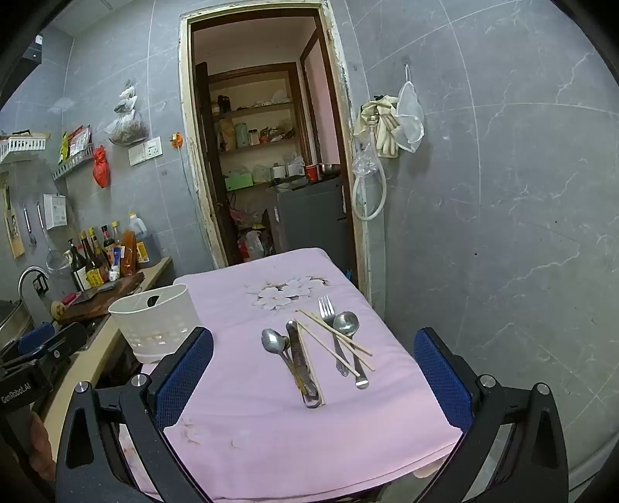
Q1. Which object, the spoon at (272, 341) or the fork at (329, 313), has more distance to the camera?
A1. The fork

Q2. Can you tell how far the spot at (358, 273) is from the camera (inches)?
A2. 52.4 inches

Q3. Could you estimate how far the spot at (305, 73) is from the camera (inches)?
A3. 66.7 inches

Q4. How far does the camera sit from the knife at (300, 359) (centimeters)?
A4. 35.0 centimeters

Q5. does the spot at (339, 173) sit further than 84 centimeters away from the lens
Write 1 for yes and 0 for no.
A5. 1

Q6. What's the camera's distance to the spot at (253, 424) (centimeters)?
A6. 24.6 centimeters

